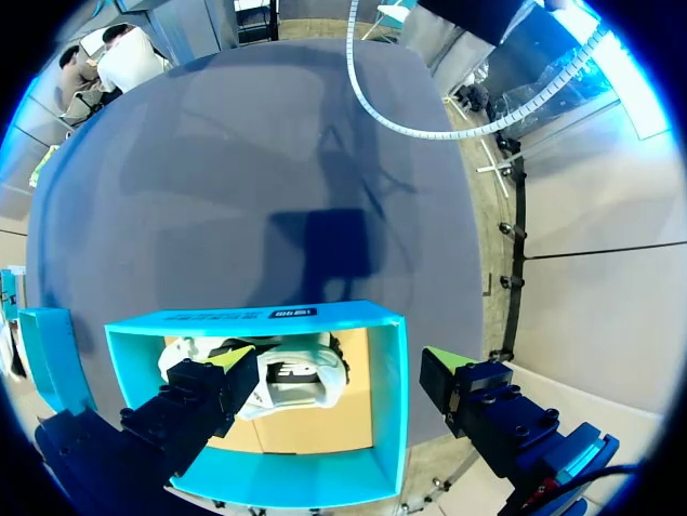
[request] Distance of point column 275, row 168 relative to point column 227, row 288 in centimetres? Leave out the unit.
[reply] 20.8
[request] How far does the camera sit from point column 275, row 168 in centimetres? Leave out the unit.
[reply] 34.6
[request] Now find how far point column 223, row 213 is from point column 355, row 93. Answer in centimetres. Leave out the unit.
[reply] 34.5
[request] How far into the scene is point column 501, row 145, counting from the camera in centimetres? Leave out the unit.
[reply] 134.8
